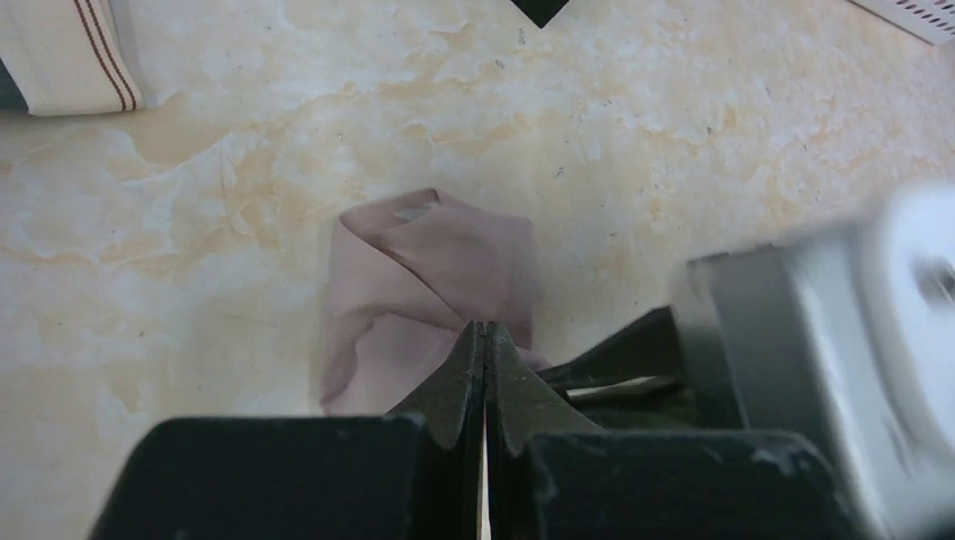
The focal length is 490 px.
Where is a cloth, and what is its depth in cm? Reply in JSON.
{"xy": [433, 258], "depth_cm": 23.5}
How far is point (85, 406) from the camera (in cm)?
17.2
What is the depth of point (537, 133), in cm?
27.6
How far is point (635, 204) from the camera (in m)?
0.300
